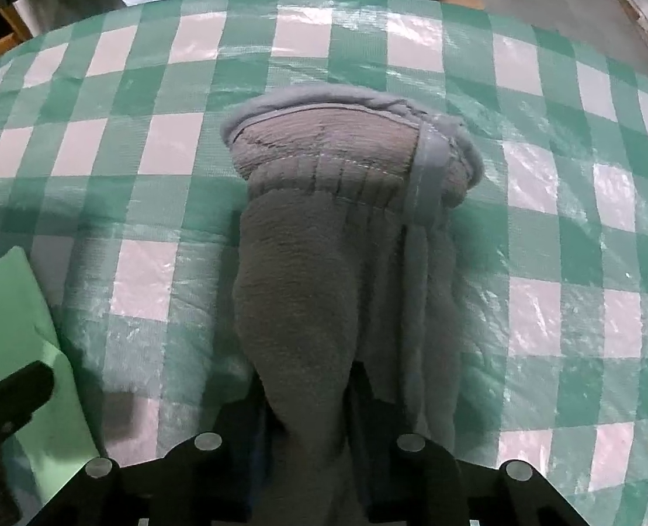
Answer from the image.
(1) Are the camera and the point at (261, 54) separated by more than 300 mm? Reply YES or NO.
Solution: NO
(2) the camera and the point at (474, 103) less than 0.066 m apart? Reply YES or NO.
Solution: NO
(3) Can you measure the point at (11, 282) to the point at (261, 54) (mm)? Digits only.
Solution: 180
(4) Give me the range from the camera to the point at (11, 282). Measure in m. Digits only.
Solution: 0.137
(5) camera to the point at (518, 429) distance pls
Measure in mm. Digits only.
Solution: 131
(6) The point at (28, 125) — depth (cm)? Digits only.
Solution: 15.8
